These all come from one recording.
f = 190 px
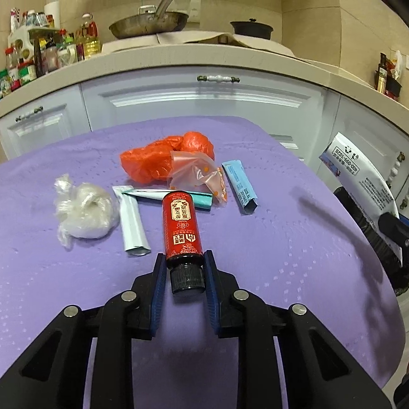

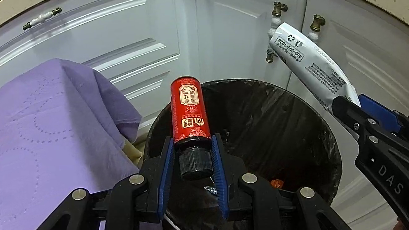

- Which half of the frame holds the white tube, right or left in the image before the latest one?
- Left.
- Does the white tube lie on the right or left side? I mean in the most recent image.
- Right.
